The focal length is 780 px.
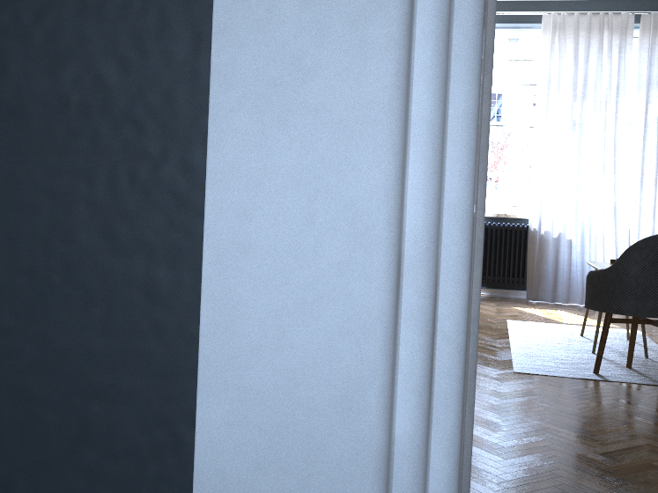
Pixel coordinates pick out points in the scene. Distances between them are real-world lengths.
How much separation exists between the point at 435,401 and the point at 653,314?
13.7ft

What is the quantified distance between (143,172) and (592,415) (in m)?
3.45

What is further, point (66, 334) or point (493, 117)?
point (493, 117)

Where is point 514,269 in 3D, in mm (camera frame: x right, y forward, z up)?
(1817, 7655, -227)

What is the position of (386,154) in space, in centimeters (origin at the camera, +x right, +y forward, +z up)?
(2, 30, 4)

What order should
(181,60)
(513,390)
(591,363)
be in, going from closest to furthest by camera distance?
(181,60) → (513,390) → (591,363)

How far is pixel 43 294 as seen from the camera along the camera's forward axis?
1.19ft

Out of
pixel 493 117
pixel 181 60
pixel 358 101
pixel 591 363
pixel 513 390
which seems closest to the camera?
pixel 358 101

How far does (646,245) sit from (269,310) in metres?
4.14

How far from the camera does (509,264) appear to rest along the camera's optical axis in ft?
25.6

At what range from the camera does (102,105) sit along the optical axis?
0.35 meters

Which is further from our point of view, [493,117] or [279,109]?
[493,117]

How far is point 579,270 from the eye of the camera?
7446 millimetres

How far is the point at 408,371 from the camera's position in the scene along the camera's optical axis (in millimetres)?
312

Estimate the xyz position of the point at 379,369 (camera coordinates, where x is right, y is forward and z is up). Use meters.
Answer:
(0.02, 0.30, -0.05)

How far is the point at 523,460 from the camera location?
111 inches

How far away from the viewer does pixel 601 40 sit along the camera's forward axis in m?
7.32

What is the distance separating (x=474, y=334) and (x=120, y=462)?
96 centimetres

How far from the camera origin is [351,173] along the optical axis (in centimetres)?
30

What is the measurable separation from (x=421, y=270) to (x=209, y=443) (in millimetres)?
110

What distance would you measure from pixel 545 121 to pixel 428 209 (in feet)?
24.7

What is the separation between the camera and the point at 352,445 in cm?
30

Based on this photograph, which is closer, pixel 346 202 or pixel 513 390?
pixel 346 202
